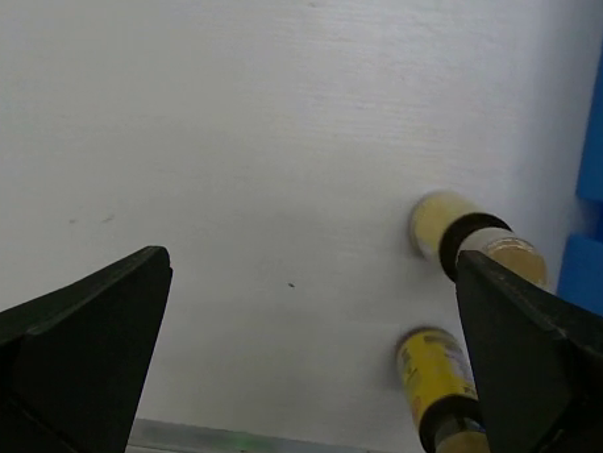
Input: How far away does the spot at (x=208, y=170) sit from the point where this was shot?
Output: 349 mm.
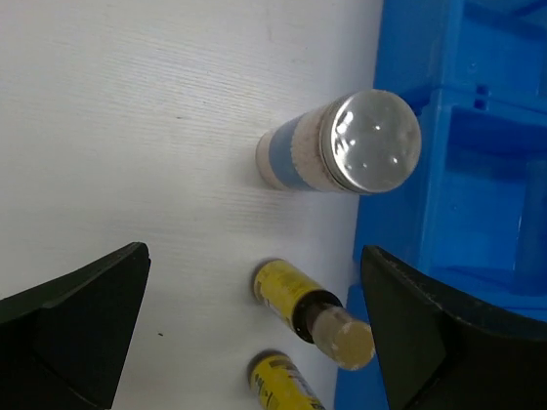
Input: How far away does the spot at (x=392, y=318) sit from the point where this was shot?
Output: 110 mm.
